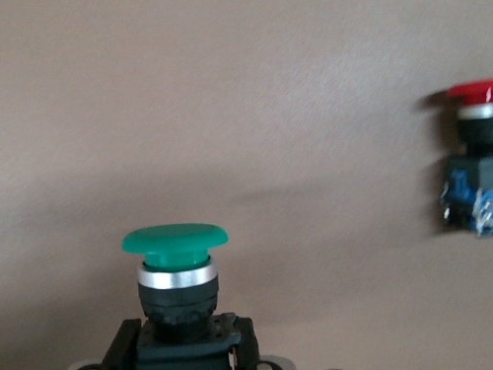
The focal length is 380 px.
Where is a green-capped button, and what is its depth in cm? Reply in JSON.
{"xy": [173, 248], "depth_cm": 12.9}
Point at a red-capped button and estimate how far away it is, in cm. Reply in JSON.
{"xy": [492, 90], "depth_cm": 18.2}
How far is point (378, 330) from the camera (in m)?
0.224
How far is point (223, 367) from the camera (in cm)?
13.0
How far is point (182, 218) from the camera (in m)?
0.215
